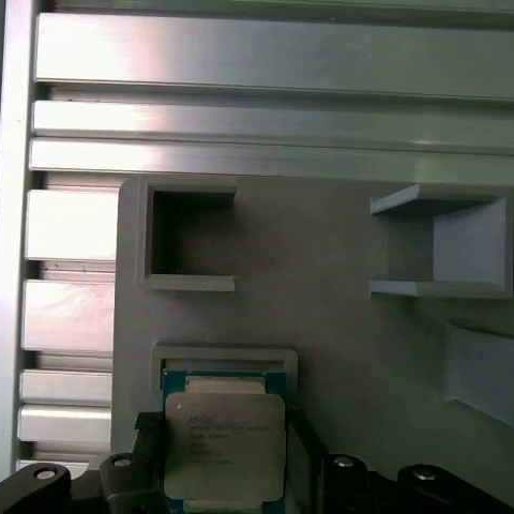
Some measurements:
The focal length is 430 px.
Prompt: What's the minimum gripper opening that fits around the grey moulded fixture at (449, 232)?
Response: 1.9 inches

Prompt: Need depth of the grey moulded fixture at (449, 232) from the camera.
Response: 6.6 inches

